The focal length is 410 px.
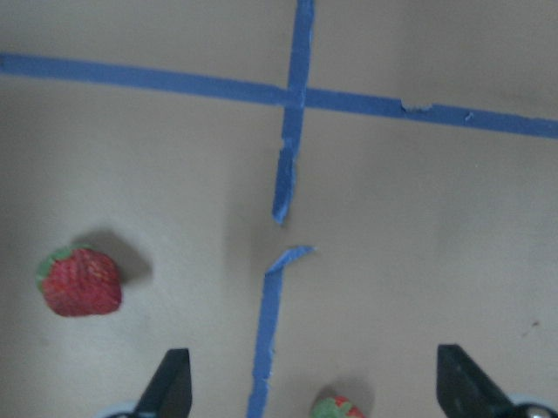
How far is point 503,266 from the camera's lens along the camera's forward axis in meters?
0.220

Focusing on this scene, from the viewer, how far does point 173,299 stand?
0.661 feet

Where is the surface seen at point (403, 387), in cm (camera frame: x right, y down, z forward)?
(6.7, 9.7, 22.1)

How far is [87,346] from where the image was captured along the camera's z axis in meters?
0.200

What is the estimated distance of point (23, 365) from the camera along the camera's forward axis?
0.646 feet

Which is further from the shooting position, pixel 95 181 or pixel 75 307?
pixel 95 181

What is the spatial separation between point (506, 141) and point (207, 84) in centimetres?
15.7

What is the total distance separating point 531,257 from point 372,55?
0.140 metres

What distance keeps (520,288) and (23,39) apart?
280mm

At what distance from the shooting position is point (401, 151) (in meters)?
0.207

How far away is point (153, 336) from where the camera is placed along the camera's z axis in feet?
0.665

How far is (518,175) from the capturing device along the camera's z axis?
215 mm

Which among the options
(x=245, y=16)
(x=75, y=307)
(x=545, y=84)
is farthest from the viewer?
(x=545, y=84)

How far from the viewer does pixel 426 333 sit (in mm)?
219

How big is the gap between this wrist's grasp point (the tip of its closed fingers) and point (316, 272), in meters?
0.055

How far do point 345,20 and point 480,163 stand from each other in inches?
3.98

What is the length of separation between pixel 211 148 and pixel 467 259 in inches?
5.79

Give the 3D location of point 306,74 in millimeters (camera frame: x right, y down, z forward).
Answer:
(13, -66, 197)

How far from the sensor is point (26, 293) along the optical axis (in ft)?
0.637

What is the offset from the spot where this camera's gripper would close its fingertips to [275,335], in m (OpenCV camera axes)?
(-0.014, 0.007, 0.049)

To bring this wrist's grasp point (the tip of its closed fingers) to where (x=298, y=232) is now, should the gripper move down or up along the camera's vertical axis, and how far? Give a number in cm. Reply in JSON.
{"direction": "up", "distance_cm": 4.6}

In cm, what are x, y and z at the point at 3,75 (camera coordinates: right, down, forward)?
(-12.5, -6.1, 18.2)

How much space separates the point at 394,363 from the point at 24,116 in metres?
0.222

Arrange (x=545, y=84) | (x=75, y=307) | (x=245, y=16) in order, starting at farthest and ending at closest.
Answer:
(x=545, y=84) > (x=245, y=16) > (x=75, y=307)

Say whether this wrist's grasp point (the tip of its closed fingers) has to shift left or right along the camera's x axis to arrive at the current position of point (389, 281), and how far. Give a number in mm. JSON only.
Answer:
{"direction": "right", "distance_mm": 45}

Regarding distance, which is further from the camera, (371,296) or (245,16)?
(371,296)
